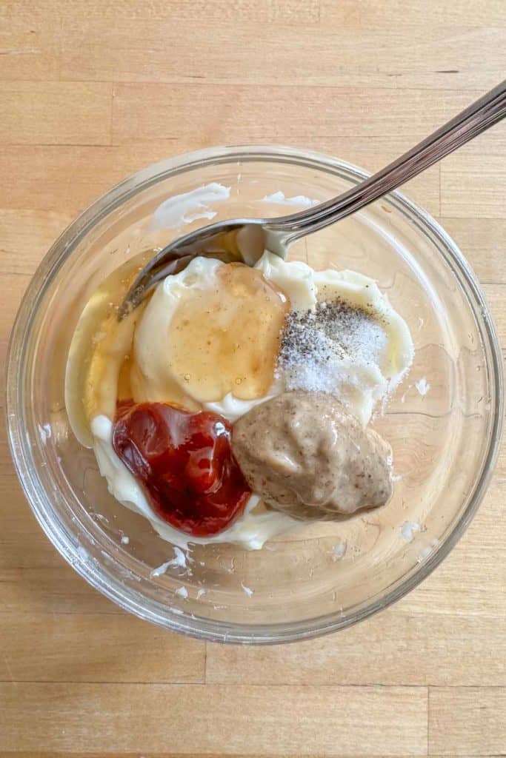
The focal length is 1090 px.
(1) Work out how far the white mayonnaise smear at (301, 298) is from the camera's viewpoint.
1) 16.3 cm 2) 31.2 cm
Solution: 2)
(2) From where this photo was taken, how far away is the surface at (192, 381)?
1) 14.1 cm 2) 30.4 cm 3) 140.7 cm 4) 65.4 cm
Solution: 2)
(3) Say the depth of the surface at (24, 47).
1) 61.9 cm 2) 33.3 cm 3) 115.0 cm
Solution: 2)
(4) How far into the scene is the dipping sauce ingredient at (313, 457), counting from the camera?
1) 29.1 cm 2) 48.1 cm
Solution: 1)
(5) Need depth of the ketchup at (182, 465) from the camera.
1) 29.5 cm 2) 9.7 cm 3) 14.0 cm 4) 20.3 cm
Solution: 1)
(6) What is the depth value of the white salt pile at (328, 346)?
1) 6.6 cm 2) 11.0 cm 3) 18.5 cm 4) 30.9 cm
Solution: 4)
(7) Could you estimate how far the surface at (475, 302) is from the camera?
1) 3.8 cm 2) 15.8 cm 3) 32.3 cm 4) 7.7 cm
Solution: 3)
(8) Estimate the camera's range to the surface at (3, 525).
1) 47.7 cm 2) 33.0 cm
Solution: 2)
